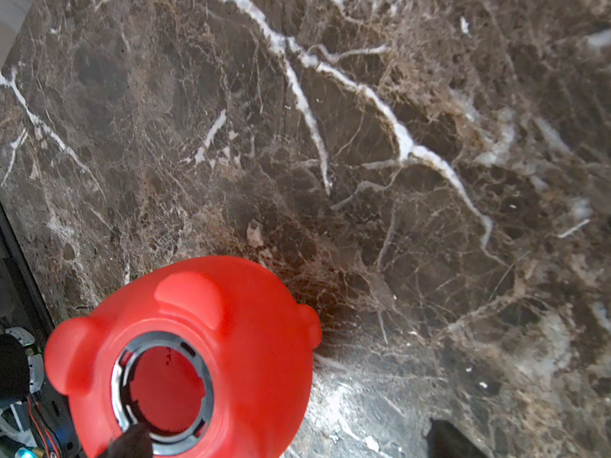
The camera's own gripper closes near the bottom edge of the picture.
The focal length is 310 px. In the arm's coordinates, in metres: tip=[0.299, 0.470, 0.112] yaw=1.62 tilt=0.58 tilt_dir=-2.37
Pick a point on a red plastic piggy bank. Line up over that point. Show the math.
Red plastic piggy bank: pixel (187, 356)
Where the gripper would land: (354, 349)
Gap right in the picture ≈ -0.041 m
Gap up in the picture ≈ 0.018 m (measured in the arm's xy plane; from this camera angle, the point appears below the landing spot)
Picture right, in the arm's axes = (cos(yaw), sin(yaw)) = (cos(1.62), sin(1.62)) = (-0.049, 0.999)
Picture up, in the arm's axes = (-sin(yaw), cos(yaw)) = (-0.999, -0.049)
Move = gap right · picture right + gap up · picture up = -0.041 · (-0.049, 0.999) + 0.018 · (-0.999, -0.049) = (-0.016, -0.042) m
Target = tip + move = (0.299, 0.470) + (-0.016, -0.042) = (0.283, 0.428) m
Length of the move = √((-0.016)² + (-0.042)²) = 0.045 m
Lined up to begin with (within 0.02 m)? 0.045 ≥ 0.02, so no
